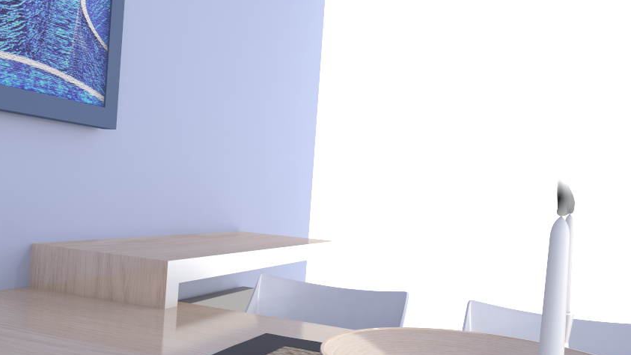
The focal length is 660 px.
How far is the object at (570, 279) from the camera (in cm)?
128.3
